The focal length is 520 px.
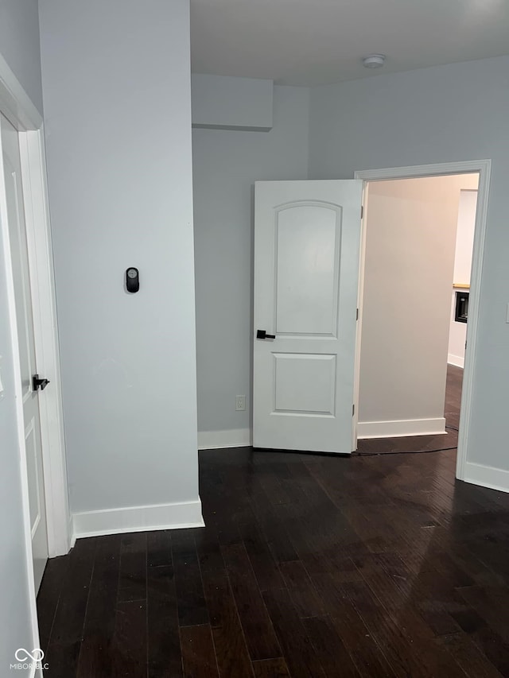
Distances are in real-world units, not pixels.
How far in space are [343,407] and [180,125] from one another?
88.4 inches

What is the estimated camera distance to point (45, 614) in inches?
85.4

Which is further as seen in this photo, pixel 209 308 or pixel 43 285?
pixel 209 308

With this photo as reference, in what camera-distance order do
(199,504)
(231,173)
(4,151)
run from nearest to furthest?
(4,151)
(199,504)
(231,173)

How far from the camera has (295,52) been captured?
10.3 ft

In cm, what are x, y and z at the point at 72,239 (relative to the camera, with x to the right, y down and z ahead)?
(-89, -49, 255)

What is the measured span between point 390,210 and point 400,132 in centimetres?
65

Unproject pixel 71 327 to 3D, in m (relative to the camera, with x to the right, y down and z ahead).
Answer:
(-0.93, -0.06, 2.62)

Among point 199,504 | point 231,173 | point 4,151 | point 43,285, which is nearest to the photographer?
point 4,151

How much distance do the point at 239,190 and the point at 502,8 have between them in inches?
75.6

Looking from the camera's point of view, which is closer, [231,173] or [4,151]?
[4,151]

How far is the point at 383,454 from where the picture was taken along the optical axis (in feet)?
12.9

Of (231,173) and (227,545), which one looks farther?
(231,173)

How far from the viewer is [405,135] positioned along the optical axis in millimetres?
3457

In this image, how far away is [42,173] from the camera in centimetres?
238

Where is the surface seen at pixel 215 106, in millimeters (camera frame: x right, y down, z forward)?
(-265, -1602, 3564)

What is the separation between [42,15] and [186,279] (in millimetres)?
1364

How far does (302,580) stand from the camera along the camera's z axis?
2414mm

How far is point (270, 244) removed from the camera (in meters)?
3.73

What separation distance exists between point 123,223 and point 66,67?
29.5 inches

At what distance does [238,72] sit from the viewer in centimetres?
349

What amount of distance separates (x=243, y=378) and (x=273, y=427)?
0.44 meters

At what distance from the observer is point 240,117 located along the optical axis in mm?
3607
